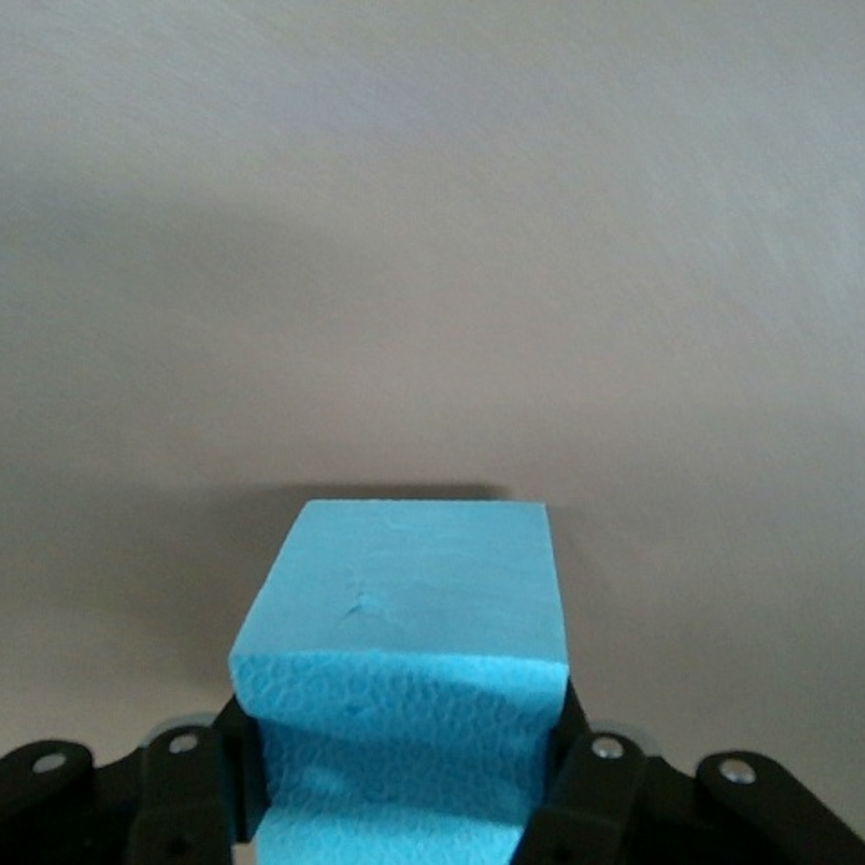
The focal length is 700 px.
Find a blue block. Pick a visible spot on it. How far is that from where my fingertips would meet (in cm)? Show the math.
Where the fingertips would meet: at (414, 704), depth ≈ 16.4 cm
Blue block: at (399, 662), depth ≈ 11.4 cm
Ahead = object depth - fingertip depth = 11.4 - 16.4 = -5.0 cm
Right of the fingertips ≈ 0.1 cm
Down from the fingertips ≈ -2.6 cm
Straight-line distance = √(ahead² + right² + down²) = √((-5.0)² + 0.1² + (-2.6)²) = 5.6 cm
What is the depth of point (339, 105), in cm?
15.6
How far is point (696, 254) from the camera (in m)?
0.166
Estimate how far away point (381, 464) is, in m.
0.181
